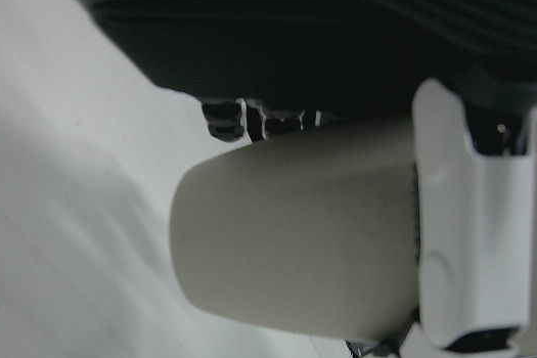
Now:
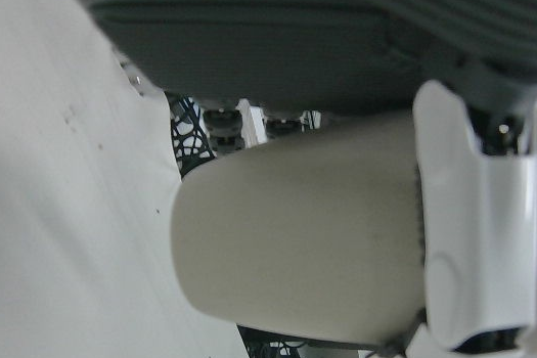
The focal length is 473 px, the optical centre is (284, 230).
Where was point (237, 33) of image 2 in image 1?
on the gripper
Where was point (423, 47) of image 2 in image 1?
on the gripper
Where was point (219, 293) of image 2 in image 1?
moved
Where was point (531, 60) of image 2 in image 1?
on the gripper
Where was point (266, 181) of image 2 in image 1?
moved
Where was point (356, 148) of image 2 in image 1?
moved
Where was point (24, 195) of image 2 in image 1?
out of view
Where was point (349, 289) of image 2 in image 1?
moved
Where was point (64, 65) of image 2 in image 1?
out of view
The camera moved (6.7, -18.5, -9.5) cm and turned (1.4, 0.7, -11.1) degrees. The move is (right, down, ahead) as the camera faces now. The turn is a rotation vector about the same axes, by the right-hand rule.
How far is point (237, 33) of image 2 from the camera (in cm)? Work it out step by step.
Match in image 1: it moves with the camera, so can't triangulate
Depth ~ 8.0 cm
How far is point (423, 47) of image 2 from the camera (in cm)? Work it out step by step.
Match in image 1: it moves with the camera, so can't triangulate
Depth ~ 7.8 cm
